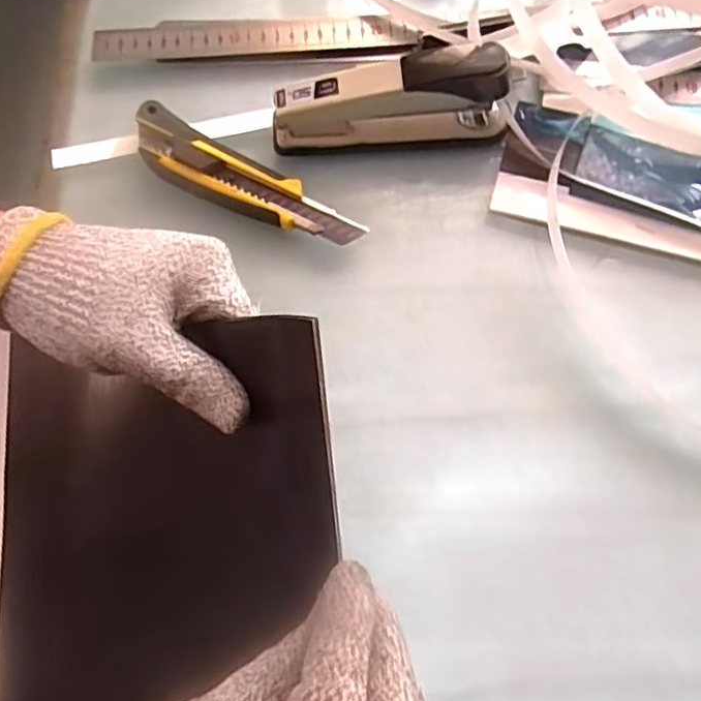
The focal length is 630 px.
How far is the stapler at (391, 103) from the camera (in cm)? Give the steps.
Opposite edges: (273, 106), (510, 88)
Real span parallel to the image plane: about 15.0 cm
Apparent span = sqrt((510 - 273)^2 + (106 - 88)^2) = 238 px
Distance = focal length * real span / apparent span = 630 * 15.0 / 238 = 39.7 cm
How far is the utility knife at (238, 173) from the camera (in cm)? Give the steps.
Opposite edges: (135, 117), (354, 241)
Real span parallel to the image plane: about 16.1 cm
Apparent span = sqrt((354 - 135)^2 + (241 - 117)^2) = 252 px
Distance = focal length * real span / apparent span = 630 * 16.1 / 252 = 40.2 cm
